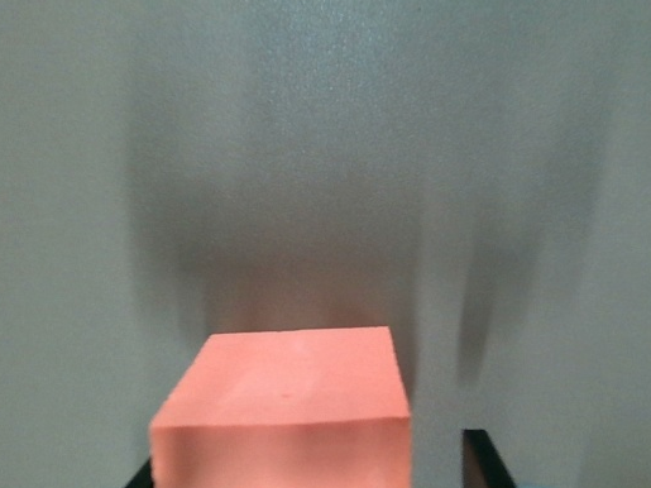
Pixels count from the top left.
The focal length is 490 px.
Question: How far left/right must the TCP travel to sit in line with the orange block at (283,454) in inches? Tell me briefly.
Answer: Something like 0.3 inches to the left.

